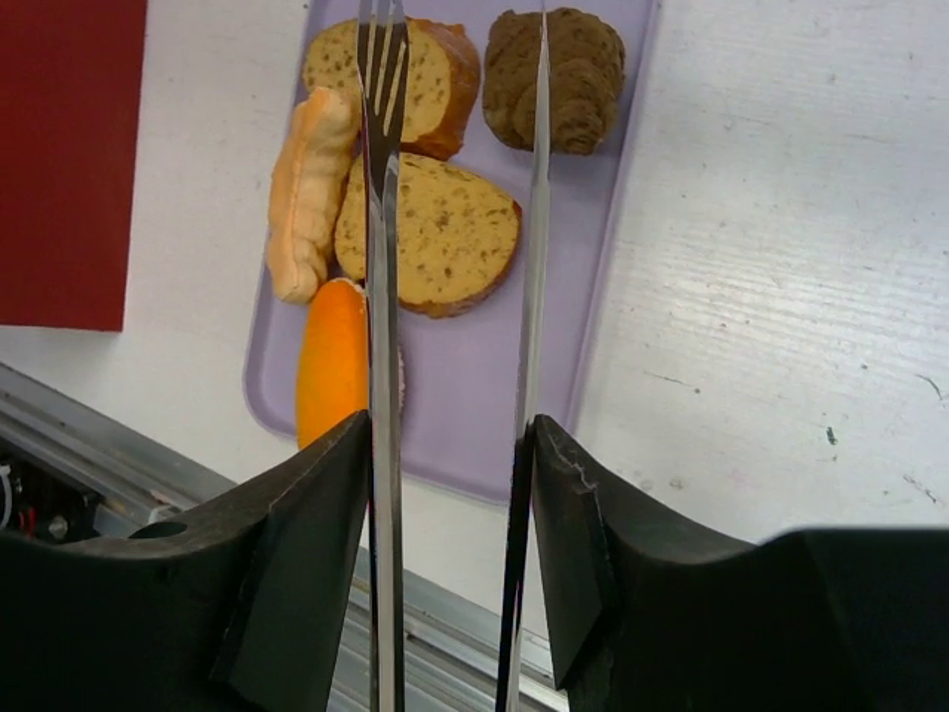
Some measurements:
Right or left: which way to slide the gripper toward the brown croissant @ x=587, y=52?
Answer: Right
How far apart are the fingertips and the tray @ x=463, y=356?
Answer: 0.187m
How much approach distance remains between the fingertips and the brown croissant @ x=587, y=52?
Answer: 0.189m
